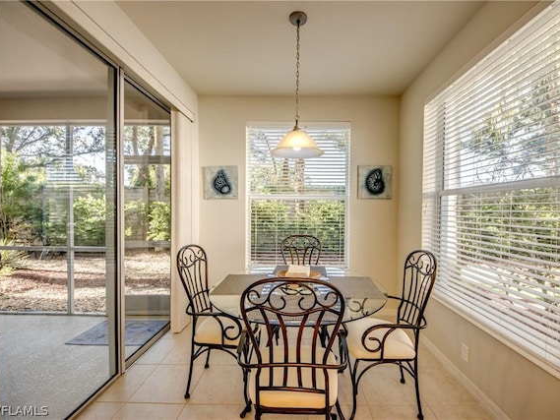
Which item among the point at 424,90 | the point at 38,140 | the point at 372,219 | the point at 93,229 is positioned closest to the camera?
the point at 38,140

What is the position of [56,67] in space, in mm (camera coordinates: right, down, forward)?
(-1318, -846, 1694)

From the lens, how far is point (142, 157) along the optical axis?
2.52 meters

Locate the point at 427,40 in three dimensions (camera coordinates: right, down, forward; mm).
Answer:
(1200, -1370, 2158)

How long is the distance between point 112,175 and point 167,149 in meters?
0.90

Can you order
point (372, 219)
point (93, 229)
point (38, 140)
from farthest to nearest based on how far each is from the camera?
point (372, 219), point (93, 229), point (38, 140)

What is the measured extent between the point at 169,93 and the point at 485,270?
2.98 m

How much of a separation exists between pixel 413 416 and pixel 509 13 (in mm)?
2518

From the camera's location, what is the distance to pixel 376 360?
5.45 feet

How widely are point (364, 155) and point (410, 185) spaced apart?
667 millimetres

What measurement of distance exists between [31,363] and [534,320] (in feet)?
8.91

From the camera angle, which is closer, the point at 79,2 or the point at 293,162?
the point at 79,2

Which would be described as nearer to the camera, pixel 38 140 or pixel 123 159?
pixel 38 140

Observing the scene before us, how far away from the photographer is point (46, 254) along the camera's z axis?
5.36 ft

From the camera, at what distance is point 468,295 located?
6.32ft

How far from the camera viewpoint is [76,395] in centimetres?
183

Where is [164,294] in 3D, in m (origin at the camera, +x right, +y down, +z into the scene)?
(-1.18, 0.87, 2.88)

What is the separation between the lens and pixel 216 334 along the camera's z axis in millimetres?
1872

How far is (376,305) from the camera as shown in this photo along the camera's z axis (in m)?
1.67

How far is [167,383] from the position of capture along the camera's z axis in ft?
6.89

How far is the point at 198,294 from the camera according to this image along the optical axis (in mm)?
2128

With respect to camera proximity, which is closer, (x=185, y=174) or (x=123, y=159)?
(x=123, y=159)

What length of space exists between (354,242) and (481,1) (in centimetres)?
240
